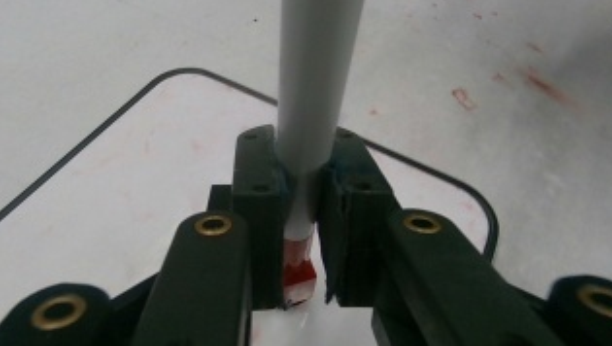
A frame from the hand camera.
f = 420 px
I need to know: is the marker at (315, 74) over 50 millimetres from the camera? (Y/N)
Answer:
Y
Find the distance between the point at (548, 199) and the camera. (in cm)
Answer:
18.0
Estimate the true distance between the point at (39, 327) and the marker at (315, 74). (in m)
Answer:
0.060
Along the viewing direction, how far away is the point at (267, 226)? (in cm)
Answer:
8.2
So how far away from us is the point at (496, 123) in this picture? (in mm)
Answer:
204
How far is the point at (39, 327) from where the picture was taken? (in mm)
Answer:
54
